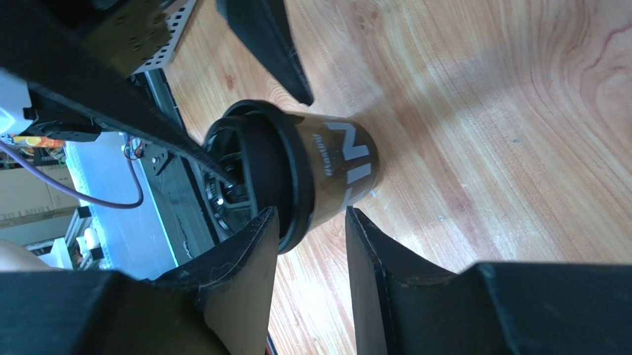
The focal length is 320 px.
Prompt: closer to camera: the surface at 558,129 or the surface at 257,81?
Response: the surface at 558,129

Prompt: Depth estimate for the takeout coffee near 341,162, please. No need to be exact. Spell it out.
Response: one hundred eighty-seven millimetres

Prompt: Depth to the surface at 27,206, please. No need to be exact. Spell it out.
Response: three thousand five hundred thirty millimetres

